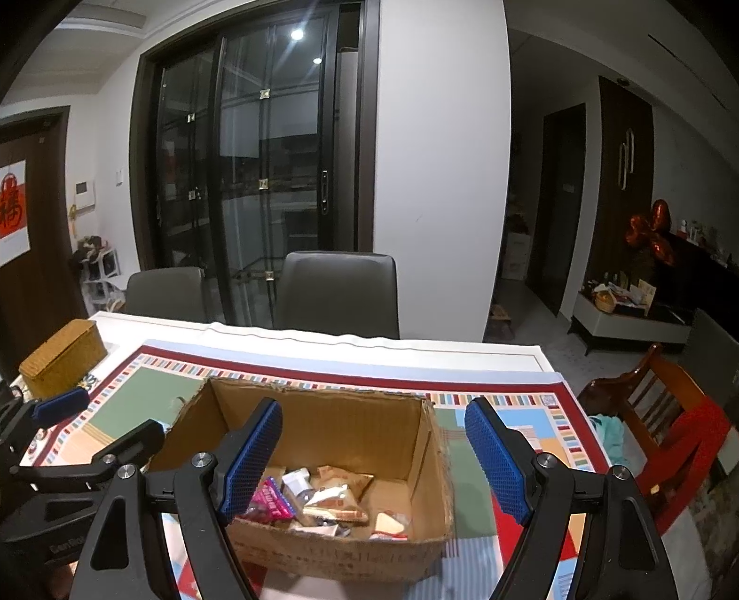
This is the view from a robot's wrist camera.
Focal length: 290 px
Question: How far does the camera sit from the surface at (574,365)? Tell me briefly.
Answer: Roughly 1.65 m.

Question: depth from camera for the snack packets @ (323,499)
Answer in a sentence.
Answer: Its depth is about 0.24 m.

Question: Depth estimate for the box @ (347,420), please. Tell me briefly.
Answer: Somewhere near 0.27 m.

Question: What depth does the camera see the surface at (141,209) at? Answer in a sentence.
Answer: It's about 1.39 m away.

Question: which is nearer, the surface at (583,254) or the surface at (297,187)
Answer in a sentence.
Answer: The surface at (297,187) is the nearer one.

